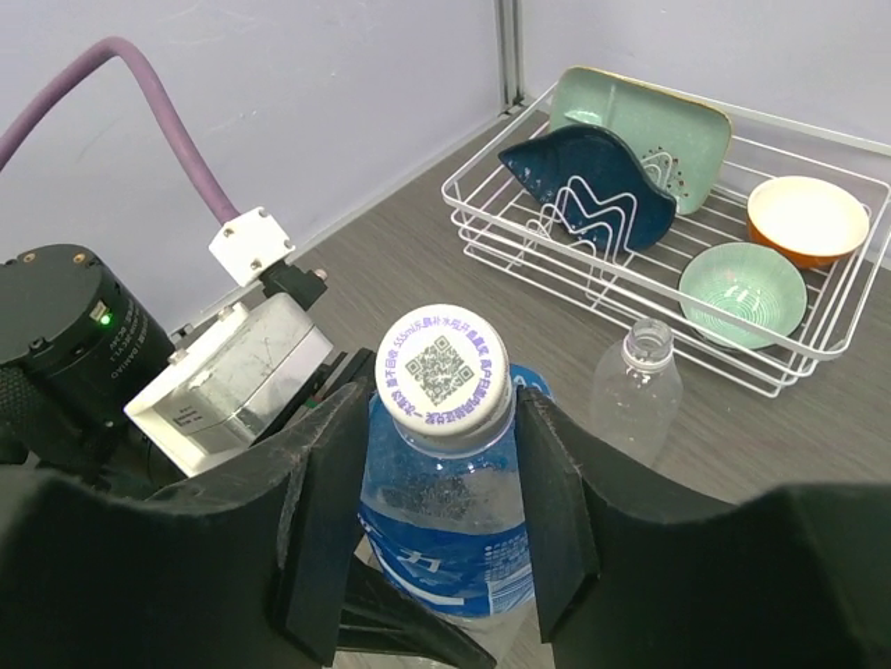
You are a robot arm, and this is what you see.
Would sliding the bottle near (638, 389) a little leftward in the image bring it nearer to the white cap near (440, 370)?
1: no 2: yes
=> 2
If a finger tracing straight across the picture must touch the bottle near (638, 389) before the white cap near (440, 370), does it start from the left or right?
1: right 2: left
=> 1
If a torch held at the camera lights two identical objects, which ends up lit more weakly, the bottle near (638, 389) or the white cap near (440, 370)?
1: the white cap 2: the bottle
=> 2
